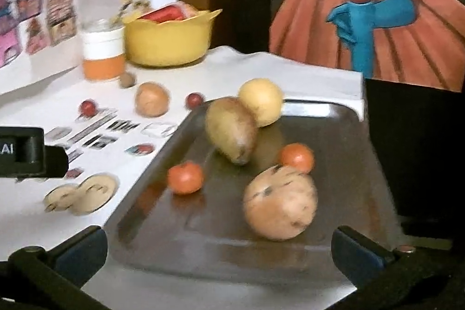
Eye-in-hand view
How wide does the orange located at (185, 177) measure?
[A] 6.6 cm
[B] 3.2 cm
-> B
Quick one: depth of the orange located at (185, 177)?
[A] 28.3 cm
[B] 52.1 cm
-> A
